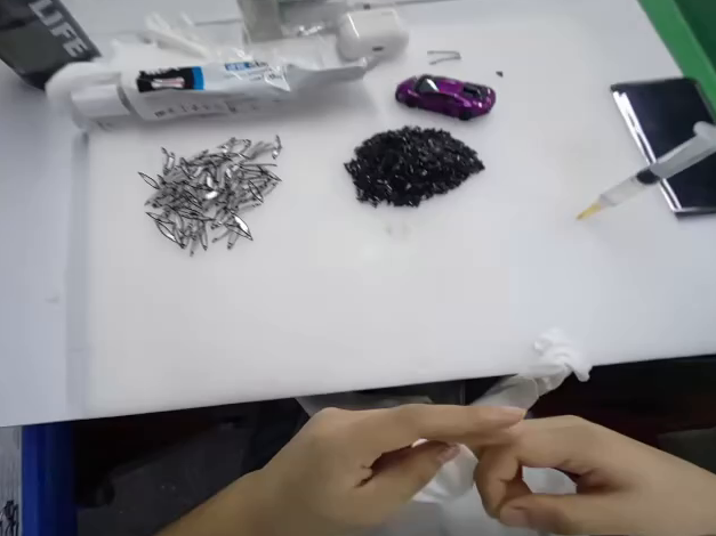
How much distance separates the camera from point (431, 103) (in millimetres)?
307

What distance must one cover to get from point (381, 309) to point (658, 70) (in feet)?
1.213

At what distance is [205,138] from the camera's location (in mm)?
299

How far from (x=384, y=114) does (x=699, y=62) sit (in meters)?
0.287

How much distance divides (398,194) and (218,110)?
0.166 meters

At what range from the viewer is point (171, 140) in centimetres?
29.8

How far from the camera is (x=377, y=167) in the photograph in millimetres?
276

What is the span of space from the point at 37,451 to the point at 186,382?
0.852 feet

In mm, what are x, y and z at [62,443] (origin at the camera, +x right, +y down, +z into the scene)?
(-319, 251, 335)

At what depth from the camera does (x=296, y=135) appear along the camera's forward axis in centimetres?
30.1

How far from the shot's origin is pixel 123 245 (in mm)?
254

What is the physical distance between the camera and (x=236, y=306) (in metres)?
0.232

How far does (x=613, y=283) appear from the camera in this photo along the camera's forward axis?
9.76 inches

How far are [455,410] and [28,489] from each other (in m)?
0.427

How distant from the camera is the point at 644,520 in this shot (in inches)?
5.21

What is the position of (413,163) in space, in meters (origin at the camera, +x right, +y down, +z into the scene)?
(0.037, -0.092, 0.273)

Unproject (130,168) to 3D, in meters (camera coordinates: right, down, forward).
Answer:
(-0.172, -0.097, 0.284)

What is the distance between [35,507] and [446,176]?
0.521m
